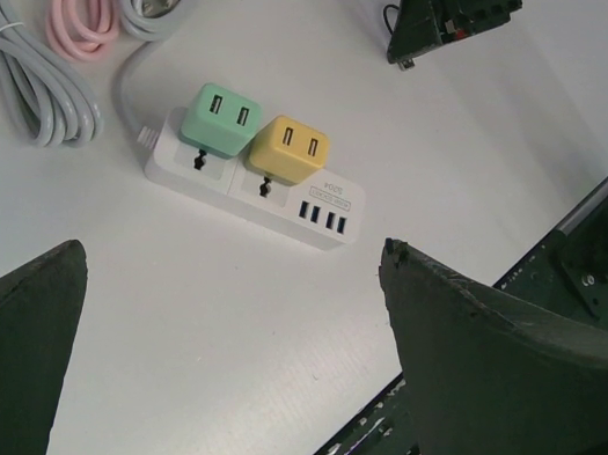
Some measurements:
**Question:** Would you disagree or agree that, from the camera's view, the white power strip is not on the gripper's left?
**Answer:** agree

**Question:** If the gripper's lateral error is its position minus the white power strip's, with leftward positive in the camera view, is that error positive or negative?
**Answer:** positive

